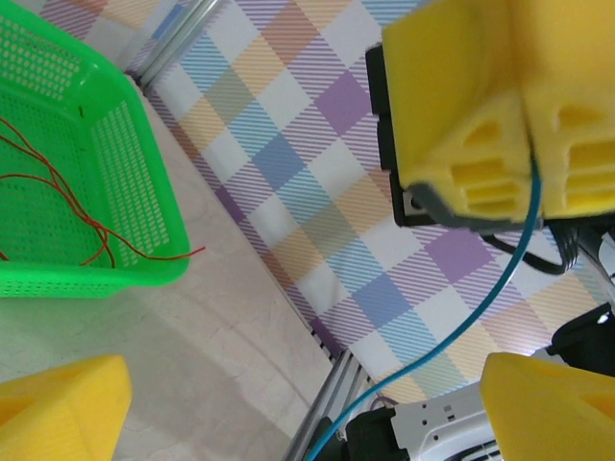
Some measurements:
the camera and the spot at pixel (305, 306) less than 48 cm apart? no
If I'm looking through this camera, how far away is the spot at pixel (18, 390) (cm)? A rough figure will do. Somewhere near 7 cm.
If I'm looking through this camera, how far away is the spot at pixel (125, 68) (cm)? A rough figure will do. Maybe 78 cm.
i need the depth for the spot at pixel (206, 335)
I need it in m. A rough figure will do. I'd estimate 0.50 m.
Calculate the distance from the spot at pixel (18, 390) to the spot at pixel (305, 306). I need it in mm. The distance is about 750 mm.
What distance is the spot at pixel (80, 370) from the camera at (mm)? 81 mm.
